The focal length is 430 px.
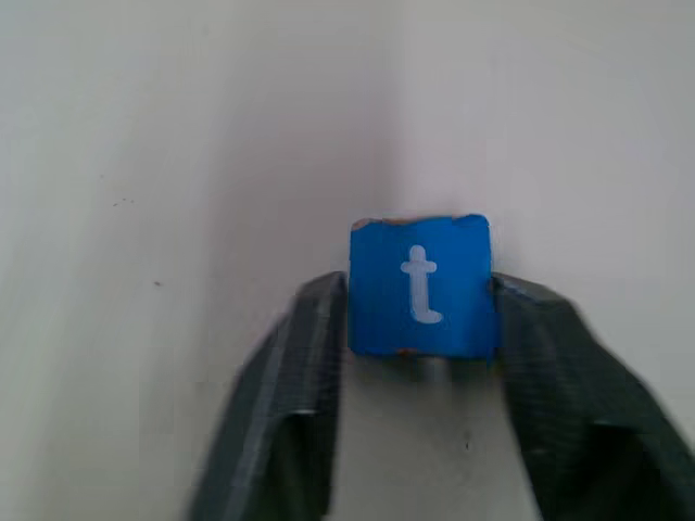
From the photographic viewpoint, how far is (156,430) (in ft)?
0.320

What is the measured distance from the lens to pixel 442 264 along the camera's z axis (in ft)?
0.320

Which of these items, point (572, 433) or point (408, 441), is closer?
point (572, 433)

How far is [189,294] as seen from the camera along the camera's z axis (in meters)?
0.107

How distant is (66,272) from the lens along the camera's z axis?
110 mm

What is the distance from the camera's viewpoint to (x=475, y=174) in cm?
10.7

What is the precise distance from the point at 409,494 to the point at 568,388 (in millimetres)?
38

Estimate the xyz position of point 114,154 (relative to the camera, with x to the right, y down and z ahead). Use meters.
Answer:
(-0.065, -0.030, 0.120)

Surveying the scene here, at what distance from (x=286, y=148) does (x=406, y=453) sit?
0.081m

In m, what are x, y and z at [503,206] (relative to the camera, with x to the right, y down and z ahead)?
(0.038, -0.013, 0.103)

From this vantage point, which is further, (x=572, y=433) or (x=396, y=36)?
(x=396, y=36)

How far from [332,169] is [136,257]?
0.184 ft

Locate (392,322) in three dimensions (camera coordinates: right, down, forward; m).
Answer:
(0.011, 0.014, 0.097)

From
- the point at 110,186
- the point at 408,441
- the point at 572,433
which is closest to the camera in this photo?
the point at 572,433

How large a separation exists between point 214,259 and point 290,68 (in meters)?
0.059

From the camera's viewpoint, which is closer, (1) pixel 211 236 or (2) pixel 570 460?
(2) pixel 570 460

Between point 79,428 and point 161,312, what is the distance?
0.032 metres

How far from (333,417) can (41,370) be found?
0.249 feet

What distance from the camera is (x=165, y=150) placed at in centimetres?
11.9

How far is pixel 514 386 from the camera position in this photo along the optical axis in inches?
3.19

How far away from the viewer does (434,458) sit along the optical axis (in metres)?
0.086

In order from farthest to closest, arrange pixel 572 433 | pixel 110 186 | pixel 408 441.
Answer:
1. pixel 110 186
2. pixel 408 441
3. pixel 572 433

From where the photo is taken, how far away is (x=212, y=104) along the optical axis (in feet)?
0.403
